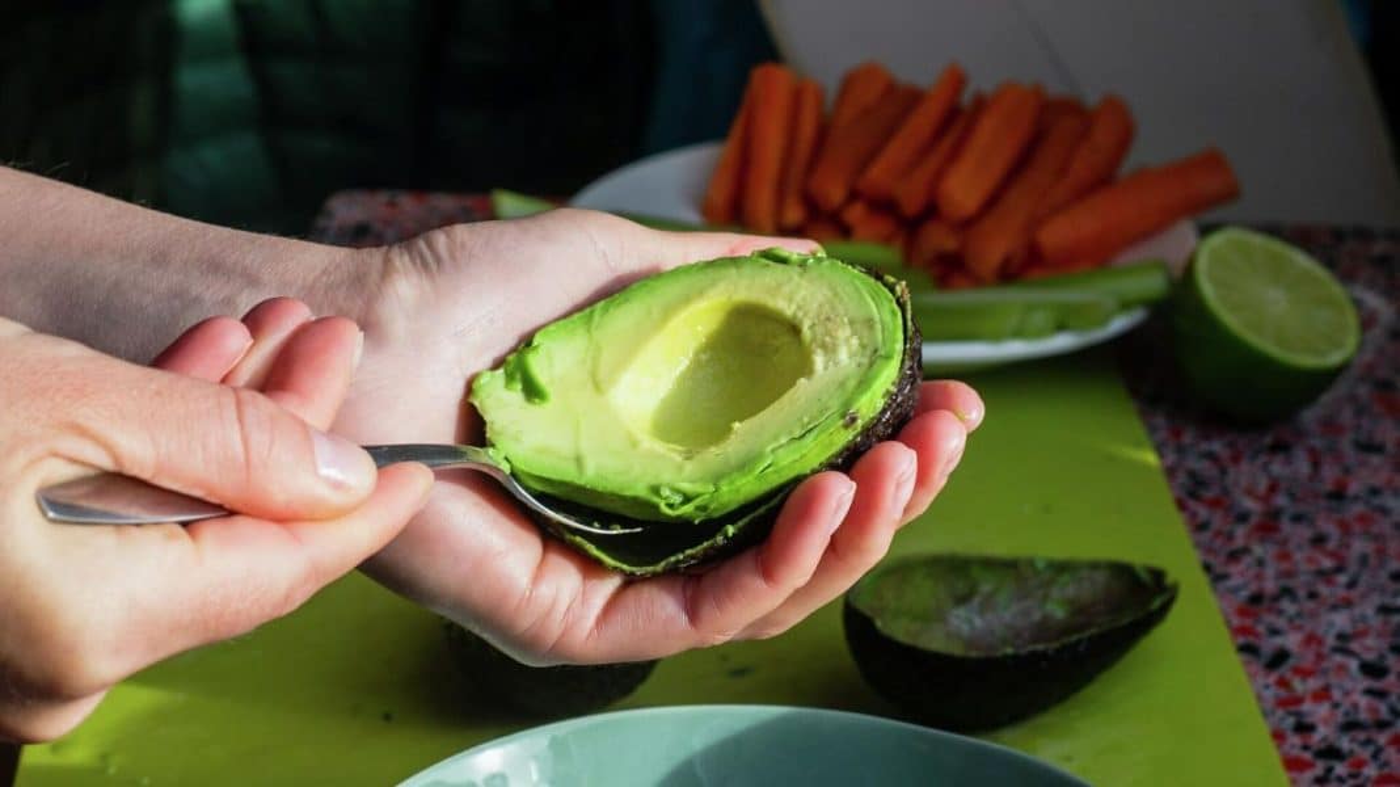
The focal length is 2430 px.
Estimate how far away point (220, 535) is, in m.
0.546
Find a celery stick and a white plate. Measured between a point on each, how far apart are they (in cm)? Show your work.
Celery stick: at (1007, 312), depth ≈ 83.3 cm
White plate: at (684, 196), depth ≈ 96.2 cm
Offset across the image ≈ 12.2 cm
Depth offset = 96.2 - 83.3 = 12.9 cm
Straight-line distance = √(offset across the image² + depth offset²) = √(12.2² + 12.9²) = 17.8 cm
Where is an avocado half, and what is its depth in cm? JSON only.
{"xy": [701, 400], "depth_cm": 66.2}
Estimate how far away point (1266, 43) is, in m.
1.060
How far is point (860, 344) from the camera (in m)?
0.636
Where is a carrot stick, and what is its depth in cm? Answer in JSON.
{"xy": [1134, 209], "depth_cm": 91.8}
